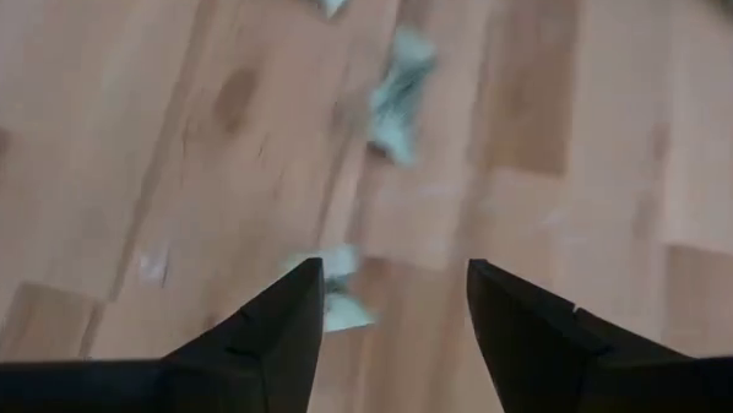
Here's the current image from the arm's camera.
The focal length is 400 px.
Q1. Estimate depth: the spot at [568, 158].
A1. Roughly 6.9 inches

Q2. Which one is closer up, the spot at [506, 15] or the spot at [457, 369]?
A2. The spot at [457, 369]

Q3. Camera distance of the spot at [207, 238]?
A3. Roughly 6.7 inches

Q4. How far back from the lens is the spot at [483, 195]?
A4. Roughly 6.8 inches

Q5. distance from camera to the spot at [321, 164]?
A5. Roughly 7.0 inches

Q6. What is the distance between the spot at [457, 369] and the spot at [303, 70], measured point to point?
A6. Roughly 5.9 inches

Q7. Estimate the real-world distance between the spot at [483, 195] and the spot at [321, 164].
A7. Roughly 2.8 inches

